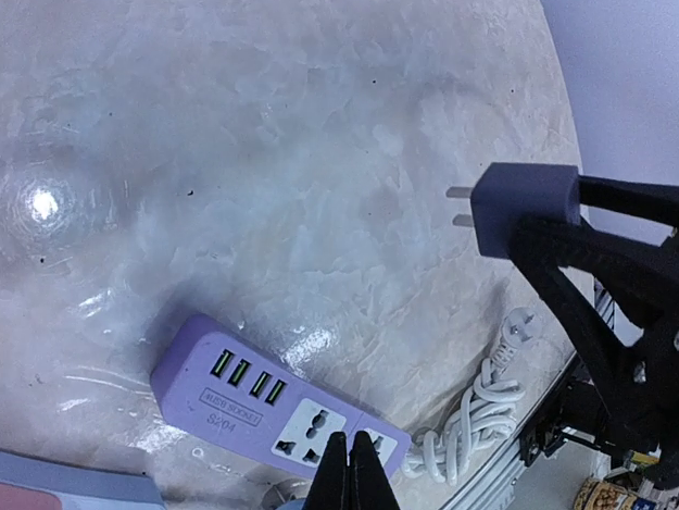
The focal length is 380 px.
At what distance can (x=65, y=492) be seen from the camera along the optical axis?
0.12 meters

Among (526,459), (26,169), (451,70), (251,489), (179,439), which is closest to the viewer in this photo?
(26,169)

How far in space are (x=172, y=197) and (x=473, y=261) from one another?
0.22 m

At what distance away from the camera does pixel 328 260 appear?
0.712ft

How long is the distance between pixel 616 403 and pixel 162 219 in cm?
19.7

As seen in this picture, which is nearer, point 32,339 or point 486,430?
point 32,339

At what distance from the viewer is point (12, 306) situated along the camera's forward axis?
0.417ft

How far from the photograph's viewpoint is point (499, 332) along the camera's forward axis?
0.32 meters

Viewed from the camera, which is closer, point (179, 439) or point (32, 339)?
point (32, 339)

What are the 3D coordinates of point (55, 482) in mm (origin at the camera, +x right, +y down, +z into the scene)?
(-132, 105, 122)

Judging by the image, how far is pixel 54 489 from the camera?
116 mm

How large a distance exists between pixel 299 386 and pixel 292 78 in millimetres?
160

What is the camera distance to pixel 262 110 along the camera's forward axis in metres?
0.19

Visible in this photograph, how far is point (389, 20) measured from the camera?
225 mm

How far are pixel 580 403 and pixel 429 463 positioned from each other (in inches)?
10.90

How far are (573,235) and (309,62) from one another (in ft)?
0.55

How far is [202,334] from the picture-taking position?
0.500 ft

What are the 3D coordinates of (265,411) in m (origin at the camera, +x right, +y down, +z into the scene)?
(-0.035, 0.074, 0.169)

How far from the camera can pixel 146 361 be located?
0.540 feet

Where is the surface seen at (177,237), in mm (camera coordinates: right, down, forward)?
(-76, -8, 170)

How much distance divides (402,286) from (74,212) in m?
0.20

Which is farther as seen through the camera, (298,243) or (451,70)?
(451,70)

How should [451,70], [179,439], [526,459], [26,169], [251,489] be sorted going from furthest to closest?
[526,459] → [451,70] → [251,489] → [179,439] → [26,169]
